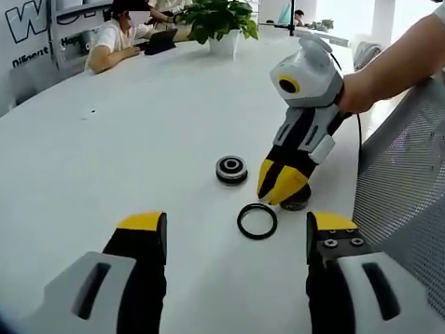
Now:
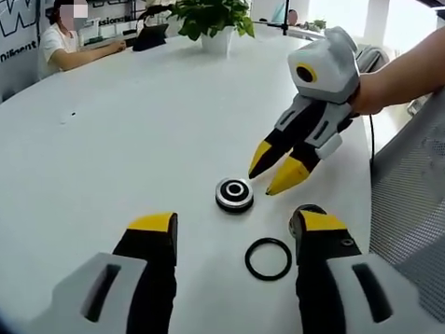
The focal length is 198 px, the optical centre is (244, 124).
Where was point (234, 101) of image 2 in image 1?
[237, 97]
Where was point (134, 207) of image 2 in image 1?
[149, 181]
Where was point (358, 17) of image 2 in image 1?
[365, 15]
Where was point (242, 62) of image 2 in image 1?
[247, 63]
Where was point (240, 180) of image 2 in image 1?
[235, 157]
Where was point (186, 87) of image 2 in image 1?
[194, 86]
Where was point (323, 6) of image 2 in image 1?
[330, 6]
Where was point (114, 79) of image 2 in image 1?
[129, 81]
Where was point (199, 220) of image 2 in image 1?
[201, 190]
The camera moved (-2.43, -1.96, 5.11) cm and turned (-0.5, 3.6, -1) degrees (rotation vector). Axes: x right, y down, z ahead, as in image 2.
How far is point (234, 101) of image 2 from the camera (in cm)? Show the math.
Same point in image 1: (237, 97)
Lens distortion: small
With the camera's turn undone = (237, 97) rotated by (0.5, -3.6, 1) degrees = (225, 95)
Disparity in x = 225 - 234 = -9 px, too small to triangulate
Depth by eye ≈ 43.7 cm
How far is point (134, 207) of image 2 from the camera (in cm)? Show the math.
Same point in image 1: (149, 181)
Lens distortion: too large to triangulate
Depth by eye ≈ 19.0 cm
